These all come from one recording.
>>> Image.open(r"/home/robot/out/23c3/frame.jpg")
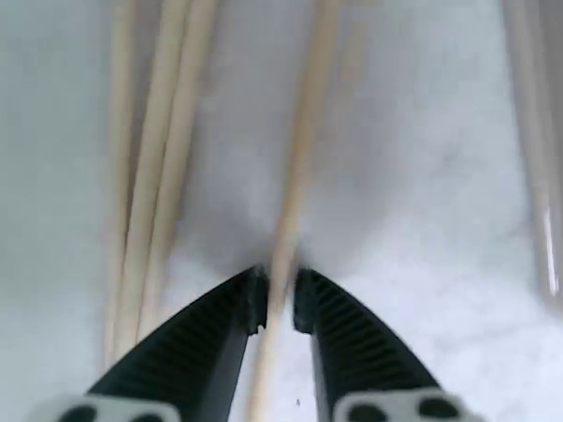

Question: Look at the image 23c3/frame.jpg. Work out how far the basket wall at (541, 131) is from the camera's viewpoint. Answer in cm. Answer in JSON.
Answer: {"result_cm": 12}

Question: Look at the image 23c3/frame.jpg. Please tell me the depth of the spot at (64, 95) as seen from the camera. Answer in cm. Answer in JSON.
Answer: {"result_cm": 12}

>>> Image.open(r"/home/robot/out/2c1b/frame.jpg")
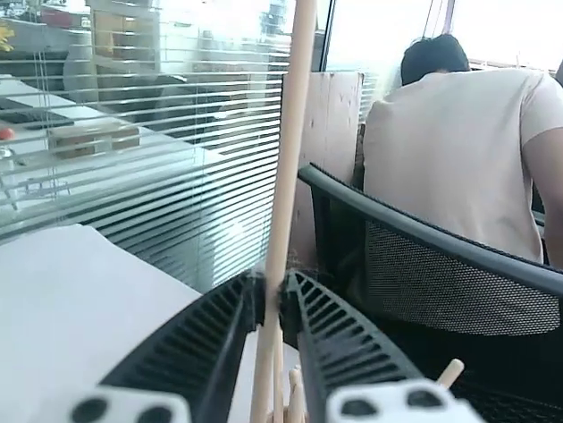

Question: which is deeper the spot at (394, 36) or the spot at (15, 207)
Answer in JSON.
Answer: {"result": "spot at (394, 36)"}

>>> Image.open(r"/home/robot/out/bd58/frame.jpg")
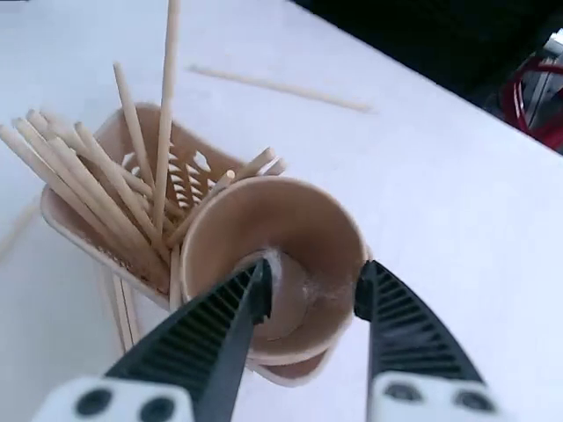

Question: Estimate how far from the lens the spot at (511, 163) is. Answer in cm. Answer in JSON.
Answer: {"result_cm": 43}

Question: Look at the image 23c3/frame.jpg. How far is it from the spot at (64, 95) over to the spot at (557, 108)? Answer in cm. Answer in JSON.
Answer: {"result_cm": 14}

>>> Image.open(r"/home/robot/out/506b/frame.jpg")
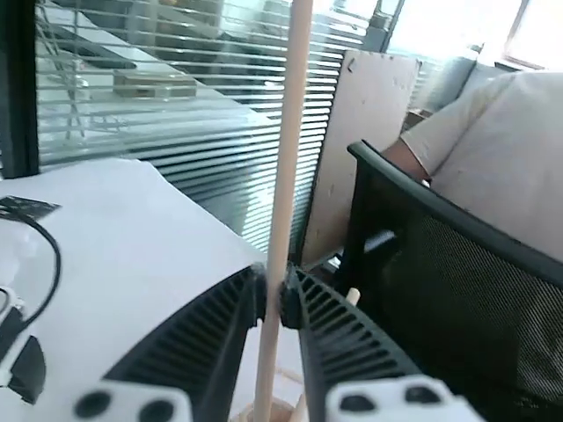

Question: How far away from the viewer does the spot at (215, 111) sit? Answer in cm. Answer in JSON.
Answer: {"result_cm": 93}

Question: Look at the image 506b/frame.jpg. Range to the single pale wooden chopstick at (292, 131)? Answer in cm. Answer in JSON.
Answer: {"result_cm": 12}

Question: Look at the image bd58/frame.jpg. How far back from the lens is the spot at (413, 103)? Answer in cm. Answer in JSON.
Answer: {"result_cm": 43}

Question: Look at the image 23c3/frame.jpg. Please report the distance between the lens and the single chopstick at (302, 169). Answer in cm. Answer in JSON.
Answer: {"result_cm": 13}

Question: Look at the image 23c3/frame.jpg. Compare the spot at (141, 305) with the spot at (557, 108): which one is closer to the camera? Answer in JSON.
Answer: {"result": "spot at (557, 108)"}

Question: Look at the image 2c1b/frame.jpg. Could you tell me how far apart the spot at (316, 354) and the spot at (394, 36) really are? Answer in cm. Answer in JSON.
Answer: {"result_cm": 172}

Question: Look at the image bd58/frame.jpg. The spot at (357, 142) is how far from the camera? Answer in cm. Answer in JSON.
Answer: {"result_cm": 40}

